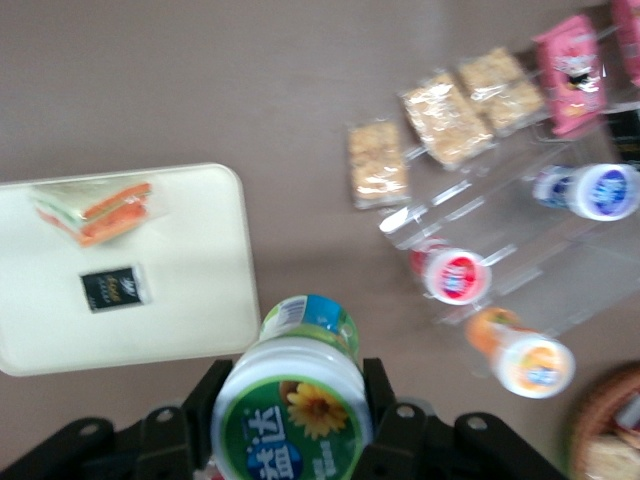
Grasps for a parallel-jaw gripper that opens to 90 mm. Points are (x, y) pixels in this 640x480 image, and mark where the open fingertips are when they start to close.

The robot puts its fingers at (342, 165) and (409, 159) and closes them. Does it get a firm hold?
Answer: Yes

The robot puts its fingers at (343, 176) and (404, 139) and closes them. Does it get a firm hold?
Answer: Yes

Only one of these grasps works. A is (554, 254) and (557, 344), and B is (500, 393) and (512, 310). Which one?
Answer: B

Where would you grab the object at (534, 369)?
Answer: [[488, 383], [549, 323]]

